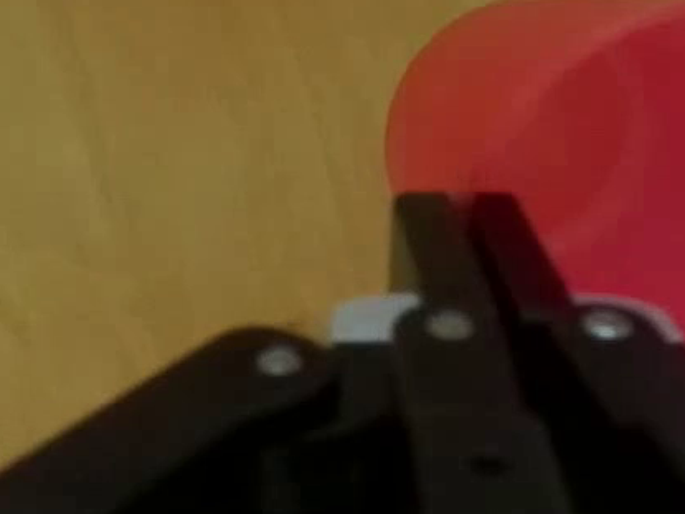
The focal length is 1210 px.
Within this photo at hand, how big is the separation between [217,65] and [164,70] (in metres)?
0.015

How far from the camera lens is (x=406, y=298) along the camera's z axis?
0.462ft

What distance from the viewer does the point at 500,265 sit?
0.150 m

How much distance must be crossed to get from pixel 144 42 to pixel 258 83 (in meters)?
0.034

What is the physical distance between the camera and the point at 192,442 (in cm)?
10.7

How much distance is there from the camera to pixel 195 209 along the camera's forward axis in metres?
0.339

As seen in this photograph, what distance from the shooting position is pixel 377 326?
139 mm

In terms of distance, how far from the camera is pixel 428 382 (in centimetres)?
11.8

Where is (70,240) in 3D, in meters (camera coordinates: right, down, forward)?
(-0.075, -0.005, 0.329)

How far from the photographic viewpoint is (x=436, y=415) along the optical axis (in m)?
0.107

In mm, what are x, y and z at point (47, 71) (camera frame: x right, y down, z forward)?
(-77, -48, 309)

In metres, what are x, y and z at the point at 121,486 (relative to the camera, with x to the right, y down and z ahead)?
(-0.019, 0.019, 0.101)

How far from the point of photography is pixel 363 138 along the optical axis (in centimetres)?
34.8

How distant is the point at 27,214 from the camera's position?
321 mm
